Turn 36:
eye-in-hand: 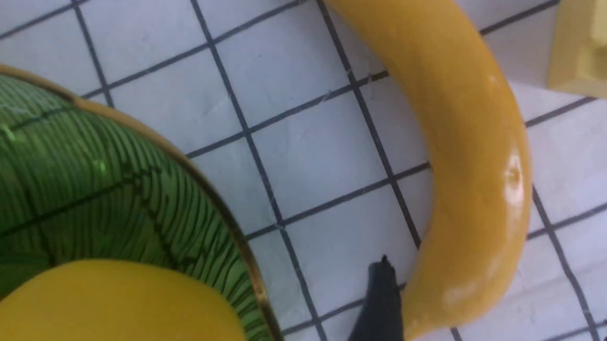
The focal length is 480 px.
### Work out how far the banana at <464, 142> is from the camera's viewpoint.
15.7 cm

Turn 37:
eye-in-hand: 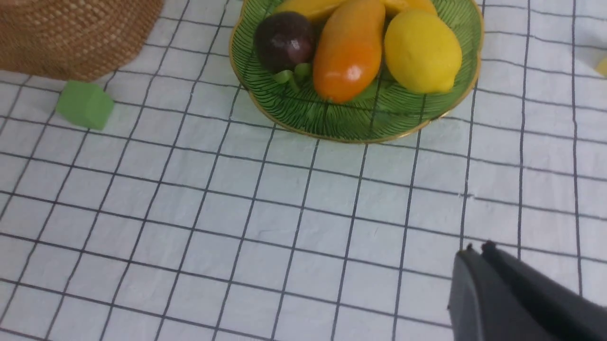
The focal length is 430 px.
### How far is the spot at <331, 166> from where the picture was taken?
41.6 cm

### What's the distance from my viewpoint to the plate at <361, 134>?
42.3 cm

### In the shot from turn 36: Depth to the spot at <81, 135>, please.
19.7 cm

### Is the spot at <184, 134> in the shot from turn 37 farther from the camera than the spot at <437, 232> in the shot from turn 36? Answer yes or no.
yes

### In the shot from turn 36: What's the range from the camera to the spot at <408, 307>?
16.9 cm

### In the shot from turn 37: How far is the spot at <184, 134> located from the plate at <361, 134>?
18.2 cm

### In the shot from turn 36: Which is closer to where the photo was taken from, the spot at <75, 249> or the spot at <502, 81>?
the spot at <502, 81>

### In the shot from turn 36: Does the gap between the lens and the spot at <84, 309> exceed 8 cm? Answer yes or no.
yes

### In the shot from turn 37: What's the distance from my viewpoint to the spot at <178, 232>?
40.3 cm

